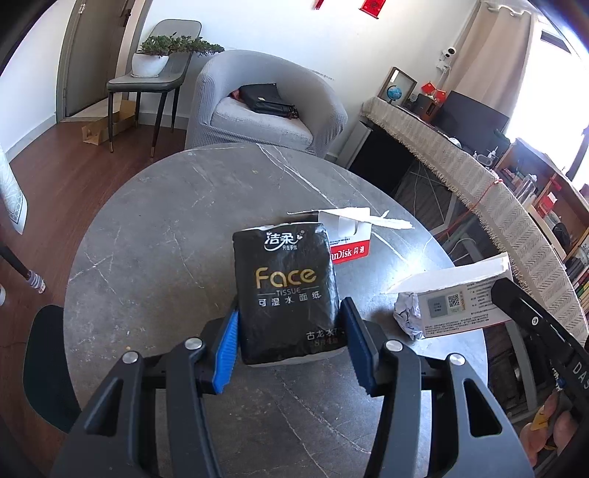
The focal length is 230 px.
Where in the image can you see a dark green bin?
(48, 367)

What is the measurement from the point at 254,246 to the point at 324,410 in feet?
0.362

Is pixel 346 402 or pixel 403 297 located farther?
pixel 403 297

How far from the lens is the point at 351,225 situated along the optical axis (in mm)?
209

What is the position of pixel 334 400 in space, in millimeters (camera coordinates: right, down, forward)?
(27, 101, 118)

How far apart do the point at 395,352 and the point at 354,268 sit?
14.5cm

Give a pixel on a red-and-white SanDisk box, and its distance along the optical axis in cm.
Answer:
(350,242), 21.3 cm

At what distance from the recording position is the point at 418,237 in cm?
32.5

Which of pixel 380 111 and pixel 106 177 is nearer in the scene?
pixel 106 177

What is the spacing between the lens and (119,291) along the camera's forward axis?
0.365 ft

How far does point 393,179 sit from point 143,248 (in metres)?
1.737

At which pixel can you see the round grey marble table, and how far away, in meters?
(165, 220), 0.164 meters

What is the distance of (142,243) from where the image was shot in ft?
0.464

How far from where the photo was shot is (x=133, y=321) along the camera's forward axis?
0.344ft

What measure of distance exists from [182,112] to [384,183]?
1570 millimetres

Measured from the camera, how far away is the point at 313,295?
108 mm

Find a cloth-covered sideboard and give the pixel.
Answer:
(496, 205)

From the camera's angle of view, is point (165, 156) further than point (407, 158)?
No

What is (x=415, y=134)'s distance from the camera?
0.974 metres

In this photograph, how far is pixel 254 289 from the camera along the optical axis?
0.349ft

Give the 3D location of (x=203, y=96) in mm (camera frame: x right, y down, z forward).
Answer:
(-358, -591, 715)
